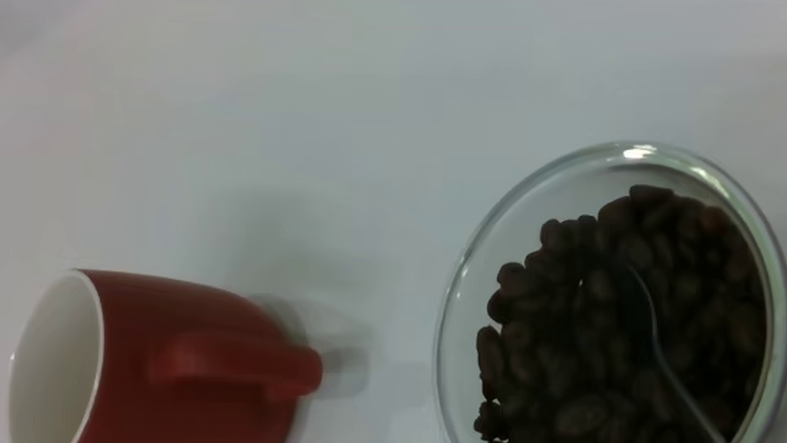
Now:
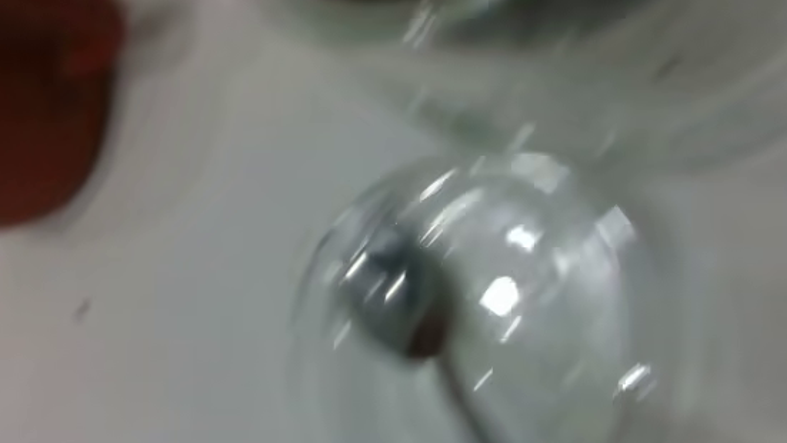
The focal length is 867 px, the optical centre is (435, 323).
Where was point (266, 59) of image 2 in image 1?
[425, 406]
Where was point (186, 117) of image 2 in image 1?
[357, 435]
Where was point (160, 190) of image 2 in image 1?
out of view
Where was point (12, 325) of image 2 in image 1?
out of view
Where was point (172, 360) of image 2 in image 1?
out of view
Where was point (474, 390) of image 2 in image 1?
out of view
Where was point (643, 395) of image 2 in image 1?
out of view
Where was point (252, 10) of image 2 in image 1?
[416, 367]
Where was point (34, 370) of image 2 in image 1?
out of view
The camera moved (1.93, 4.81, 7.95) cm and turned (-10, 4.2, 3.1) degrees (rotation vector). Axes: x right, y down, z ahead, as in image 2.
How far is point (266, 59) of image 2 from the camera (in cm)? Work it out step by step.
Same point in image 1: (425, 406)
Lens distortion: small
With the camera's turn undone = (425, 406) rotated by (10, -4.2, -3.1) degrees = (362, 256)
Parallax in y = 256 - 59 = 197 px
Pixels from centre = 256 - 323 = -67 px
Depth = (focal length * move down - pixels from centre * move ahead) / parallax = (867 * 4.81 - (-67) * 7.95) / 197 = (4170.27 - (-532.65)) / 197 = 4702.92 / 197 = 23.9 cm
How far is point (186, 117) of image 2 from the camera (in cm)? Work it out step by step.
Same point in image 1: (357, 435)
Lens distortion: small
With the camera's turn undone = (357, 435) rotated by (10, -4.2, -3.1) degrees = (295, 289)
Parallax in y = 289 - 117 = 172 px
Pixels from centre = 289 - 323 = -34 px
Depth = (focal length * move down - pixels from centre * move ahead) / parallax = (867 * 4.81 - (-34) * 7.95) / 172 = (4170.27 - (-270.3)) / 172 = 4440.57 / 172 = 25.8 cm
